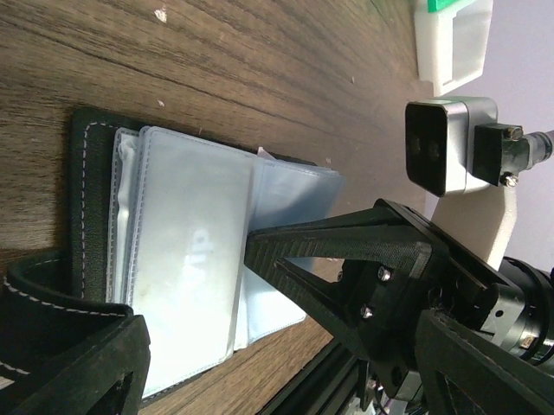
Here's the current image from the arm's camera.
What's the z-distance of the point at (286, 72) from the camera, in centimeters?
It's 19.3 cm away.

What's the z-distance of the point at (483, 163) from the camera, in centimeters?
It's 13.9 cm away.

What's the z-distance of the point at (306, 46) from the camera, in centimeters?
It's 20.9 cm away.

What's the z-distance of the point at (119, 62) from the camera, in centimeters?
It's 10.8 cm away.

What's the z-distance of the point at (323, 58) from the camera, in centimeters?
It's 22.9 cm away.

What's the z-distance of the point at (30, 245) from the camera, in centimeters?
It's 9.2 cm away.

